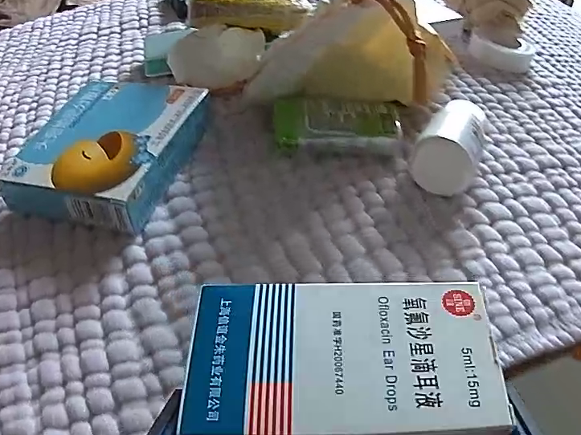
Question: If the arm adds an item to the left end of the row formed by the green packet @ x=333, y=123 and the white pill bottle @ x=449, y=147, which one does it go next to, the white pill bottle @ x=449, y=147 or the green packet @ x=333, y=123?
Answer: The green packet.

Question: Which side of the green packet @ x=333, y=123, right or left from the camera's view, can a gripper come in from sideways with no risk of bumping the white pill bottle @ x=449, y=147?
Answer: Left.

